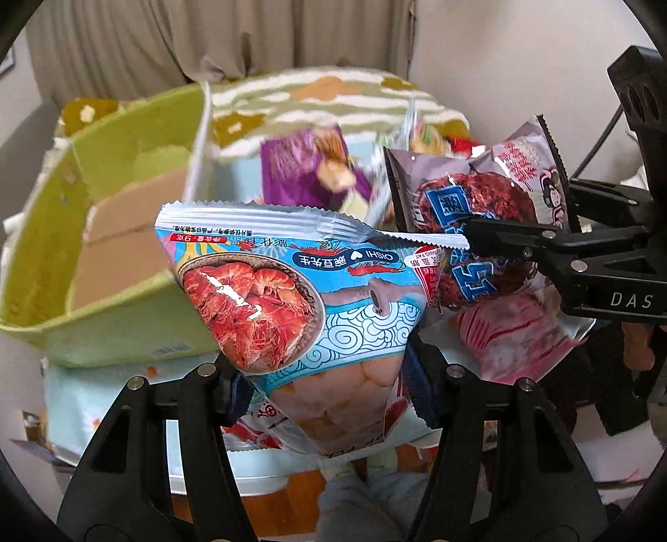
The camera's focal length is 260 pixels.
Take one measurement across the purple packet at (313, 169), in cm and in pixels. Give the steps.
True span ≈ 9.6 cm
Edge pixels: (262, 176), (350, 165)
Span in pixels = √((350 - 262)² + (176 - 165)²) = 89 px
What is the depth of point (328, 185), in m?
0.246
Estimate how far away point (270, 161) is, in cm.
26.0
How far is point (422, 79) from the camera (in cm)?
110.7
